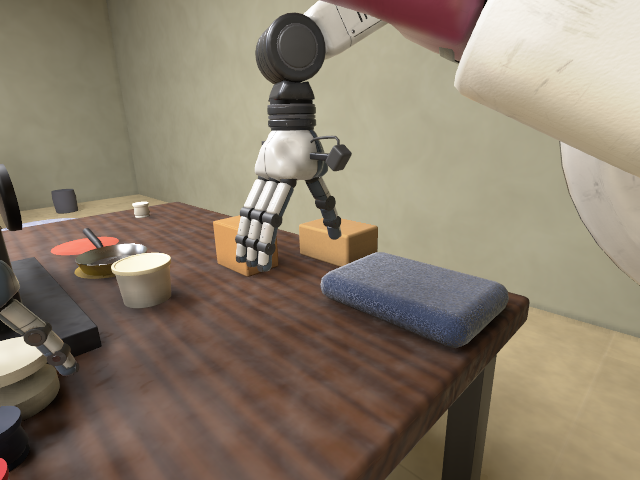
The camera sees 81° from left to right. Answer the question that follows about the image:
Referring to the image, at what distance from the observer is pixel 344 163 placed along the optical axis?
42.1cm

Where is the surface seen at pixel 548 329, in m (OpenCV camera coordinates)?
(1.253, 0.491, 2.072)

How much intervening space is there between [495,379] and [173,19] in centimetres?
491.1

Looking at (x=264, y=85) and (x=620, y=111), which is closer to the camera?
(x=620, y=111)

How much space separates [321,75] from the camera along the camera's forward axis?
10.051ft

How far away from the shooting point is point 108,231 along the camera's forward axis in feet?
4.431

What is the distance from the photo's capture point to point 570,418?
1.460 m

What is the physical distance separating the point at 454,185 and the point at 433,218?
0.279 meters

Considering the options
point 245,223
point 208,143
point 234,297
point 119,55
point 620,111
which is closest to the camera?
point 620,111

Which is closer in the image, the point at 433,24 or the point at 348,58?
the point at 433,24

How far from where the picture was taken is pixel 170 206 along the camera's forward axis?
1.741m

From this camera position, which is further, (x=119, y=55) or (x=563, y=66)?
(x=119, y=55)

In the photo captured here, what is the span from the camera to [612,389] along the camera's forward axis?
1608mm

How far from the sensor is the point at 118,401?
0.514 m

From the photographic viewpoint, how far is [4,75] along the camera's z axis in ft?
16.344

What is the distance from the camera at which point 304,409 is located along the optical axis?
49.2cm

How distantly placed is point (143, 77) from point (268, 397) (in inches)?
234.24

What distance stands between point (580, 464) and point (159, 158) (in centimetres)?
573.8

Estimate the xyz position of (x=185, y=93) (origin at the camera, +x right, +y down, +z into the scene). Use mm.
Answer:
(-1647, -1794, 4629)

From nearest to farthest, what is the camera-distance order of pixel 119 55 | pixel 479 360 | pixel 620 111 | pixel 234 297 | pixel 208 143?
pixel 620 111, pixel 479 360, pixel 234 297, pixel 208 143, pixel 119 55

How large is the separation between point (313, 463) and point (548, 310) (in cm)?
230.3

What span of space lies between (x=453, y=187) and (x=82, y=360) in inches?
91.95

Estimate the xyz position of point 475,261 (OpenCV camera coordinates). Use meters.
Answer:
(1.031, 0.143, 2.507)
